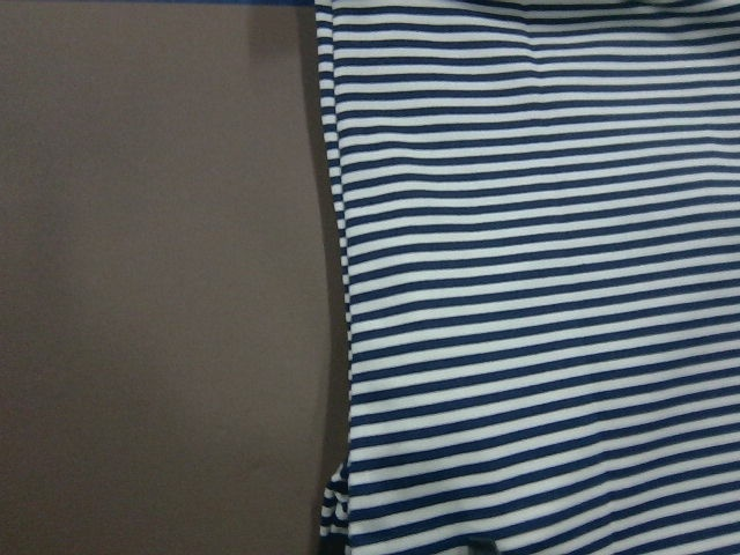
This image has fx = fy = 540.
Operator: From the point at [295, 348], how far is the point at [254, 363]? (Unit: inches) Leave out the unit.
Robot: 0.5
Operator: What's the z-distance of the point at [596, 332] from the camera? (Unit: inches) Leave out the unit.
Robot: 7.6
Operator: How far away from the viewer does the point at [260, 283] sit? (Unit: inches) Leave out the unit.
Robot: 7.1
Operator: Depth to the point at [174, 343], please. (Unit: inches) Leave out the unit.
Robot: 6.8
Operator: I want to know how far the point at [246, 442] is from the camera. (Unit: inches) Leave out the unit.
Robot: 6.7
